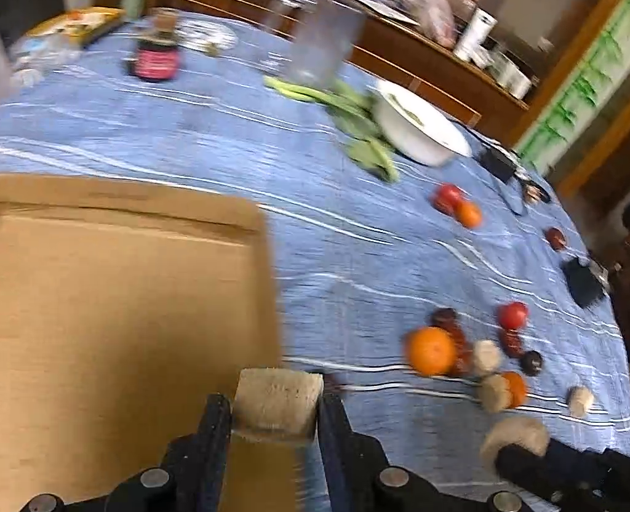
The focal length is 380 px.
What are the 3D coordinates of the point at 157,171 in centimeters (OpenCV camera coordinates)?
(-13.0, -7.4, 29.3)

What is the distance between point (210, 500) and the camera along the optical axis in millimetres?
69

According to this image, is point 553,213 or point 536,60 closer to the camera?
point 553,213

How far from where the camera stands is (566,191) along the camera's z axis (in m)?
1.02

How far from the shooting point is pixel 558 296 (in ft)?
1.50

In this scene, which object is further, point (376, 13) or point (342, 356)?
point (376, 13)

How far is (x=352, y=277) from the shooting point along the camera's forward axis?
0.993 ft

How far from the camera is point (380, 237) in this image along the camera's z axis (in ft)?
1.15

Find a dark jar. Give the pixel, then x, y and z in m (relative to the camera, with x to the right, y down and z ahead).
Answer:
(155, 55), at (-0.172, -0.236, 0.361)

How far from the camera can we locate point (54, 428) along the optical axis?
14.3 centimetres

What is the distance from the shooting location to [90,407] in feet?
0.52

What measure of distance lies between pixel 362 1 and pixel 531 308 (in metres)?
0.88

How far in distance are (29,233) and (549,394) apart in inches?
19.28

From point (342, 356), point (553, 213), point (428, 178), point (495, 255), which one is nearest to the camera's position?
point (342, 356)

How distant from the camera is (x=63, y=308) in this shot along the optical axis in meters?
0.19

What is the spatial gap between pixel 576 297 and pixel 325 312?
443mm

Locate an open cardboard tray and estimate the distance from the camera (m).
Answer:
(78, 334), 0.182 m

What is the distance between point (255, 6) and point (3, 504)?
3.786 feet

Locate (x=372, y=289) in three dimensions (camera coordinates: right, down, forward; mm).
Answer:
(47, 27, 305)
